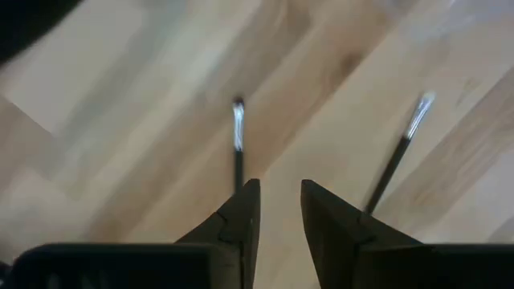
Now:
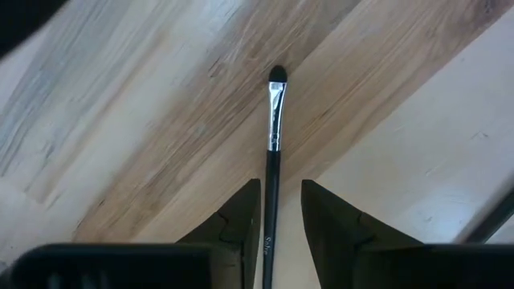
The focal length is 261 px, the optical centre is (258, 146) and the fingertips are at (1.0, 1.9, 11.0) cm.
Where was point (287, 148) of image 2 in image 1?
[247, 148]
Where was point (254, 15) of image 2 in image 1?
[221, 69]
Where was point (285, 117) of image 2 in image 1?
[245, 128]
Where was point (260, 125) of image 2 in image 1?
[229, 134]
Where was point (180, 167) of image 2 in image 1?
[177, 166]
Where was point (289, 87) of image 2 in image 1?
[245, 110]
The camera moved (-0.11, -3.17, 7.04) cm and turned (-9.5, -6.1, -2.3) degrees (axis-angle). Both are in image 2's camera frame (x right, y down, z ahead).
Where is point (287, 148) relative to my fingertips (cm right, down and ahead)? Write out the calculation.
In image 1: (247, 148)
Lens distortion: small
With the camera's turn undone = (247, 148) rotated by (9.5, 6.1, 2.3) degrees = (276, 104)
Parallax in y = 104 − 148 = -44 px
Pixels from centre = 104 − 146 = -42 px
Depth = (focal length × move down − pixels from centre × move ahead) / parallax = (261 × (-3.17) − (-42) × 7.04) / (-44) = (-827.37 − (-295.68)) / (-44) = -531.69 / (-44) = 12.1 cm
Right of the camera = (x − centre x) × depth / focal length = (287 − 258) × 12.1 / 261 = 1.3 cm
Down from the camera = (y − centre y) × depth / focal length = (148 − 146) × 12.1 / 261 = 0.1 cm
From the fingertips = (right, down, depth) − fingertips = (1.3, 0.1, 12.1) − (1.0, 1.9, 11.0) = (0.3, -1.8, 1.1) cm
Between the fingers? no
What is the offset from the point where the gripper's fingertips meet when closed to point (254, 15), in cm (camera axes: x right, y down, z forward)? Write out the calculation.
In image 1: (221, 69)
Lens distortion: small
With the camera's turn undone = (221, 69) rotated by (9.5, 6.1, 2.3) degrees = (252, 19)
Parallax in y = 19 − 15 = 4 px, too small to triangulate
Estimated depth ≈ 10.6 cm
Right of the camera = (x − centre x) × depth / focal length = (254 − 258) × 10.6 / 261 = -0.2 cm
Down from the camera = (y − centre y) × depth / focal length = (15 − 146) × 10.6 / 261 = -5.3 cm
From the fingertips = (right, down, depth) − fingertips = (-0.2, -5.3, 10.6) − (1.0, 1.9, 11.0) = (-1.2, -7.2, -0.4) cm
Between the fingers? no
